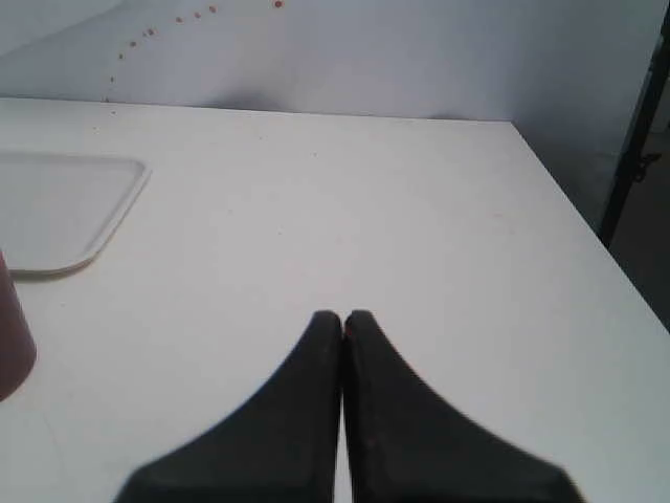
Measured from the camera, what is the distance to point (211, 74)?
68.9 cm

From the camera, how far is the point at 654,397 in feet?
1.09

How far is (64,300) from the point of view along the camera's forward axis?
0.38 m

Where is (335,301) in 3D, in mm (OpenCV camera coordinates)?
(1, 54, 390)

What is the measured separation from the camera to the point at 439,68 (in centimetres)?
68.3

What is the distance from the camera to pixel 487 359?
351 millimetres

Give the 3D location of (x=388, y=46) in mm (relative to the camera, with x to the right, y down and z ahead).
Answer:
(70, -236, 668)

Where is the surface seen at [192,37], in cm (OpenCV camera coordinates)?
(-18.1, -24.5, 66.0)

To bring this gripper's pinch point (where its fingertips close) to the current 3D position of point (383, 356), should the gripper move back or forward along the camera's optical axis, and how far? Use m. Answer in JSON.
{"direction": "back", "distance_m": 0.027}

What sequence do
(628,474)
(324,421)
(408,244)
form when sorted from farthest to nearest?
(408,244) → (628,474) → (324,421)

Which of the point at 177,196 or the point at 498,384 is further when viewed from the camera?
the point at 177,196

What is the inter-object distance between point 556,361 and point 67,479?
0.994 feet

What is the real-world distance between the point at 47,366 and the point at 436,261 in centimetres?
29.6

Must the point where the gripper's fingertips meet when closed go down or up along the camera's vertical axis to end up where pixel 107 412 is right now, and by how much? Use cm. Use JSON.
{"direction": "down", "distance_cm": 7.1}

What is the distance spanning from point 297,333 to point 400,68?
1.465 feet

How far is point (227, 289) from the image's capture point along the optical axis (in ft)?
1.29

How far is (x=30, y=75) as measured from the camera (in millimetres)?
687

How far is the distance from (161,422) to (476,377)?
0.20 metres

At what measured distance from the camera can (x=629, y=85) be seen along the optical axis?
68.1cm

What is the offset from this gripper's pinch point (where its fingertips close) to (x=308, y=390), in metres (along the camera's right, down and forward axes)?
(-0.006, -0.009, -0.039)

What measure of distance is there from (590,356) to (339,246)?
208 millimetres

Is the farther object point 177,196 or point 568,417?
point 177,196

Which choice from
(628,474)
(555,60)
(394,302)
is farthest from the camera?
(555,60)

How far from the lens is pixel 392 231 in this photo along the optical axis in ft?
1.57

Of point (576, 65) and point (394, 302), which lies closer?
point (394, 302)

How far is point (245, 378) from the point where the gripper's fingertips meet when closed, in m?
0.22

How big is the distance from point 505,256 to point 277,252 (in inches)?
7.84
